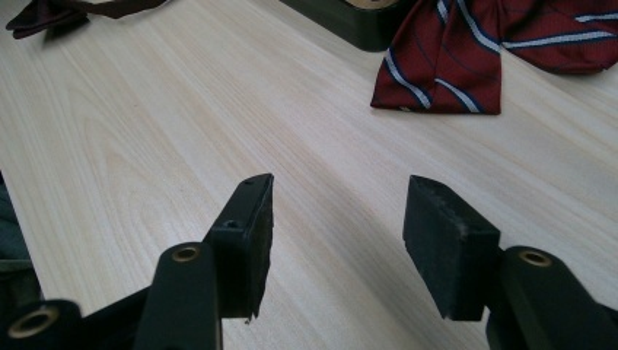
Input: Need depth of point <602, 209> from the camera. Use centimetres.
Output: It's 13.2 centimetres away.
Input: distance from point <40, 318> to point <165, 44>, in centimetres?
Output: That's roughly 23.0 centimetres.
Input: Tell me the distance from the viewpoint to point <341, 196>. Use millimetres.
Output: 160 millimetres or so.
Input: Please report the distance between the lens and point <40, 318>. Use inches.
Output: 2.1 inches or so.
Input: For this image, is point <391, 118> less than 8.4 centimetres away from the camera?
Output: no
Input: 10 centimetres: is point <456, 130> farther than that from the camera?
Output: yes
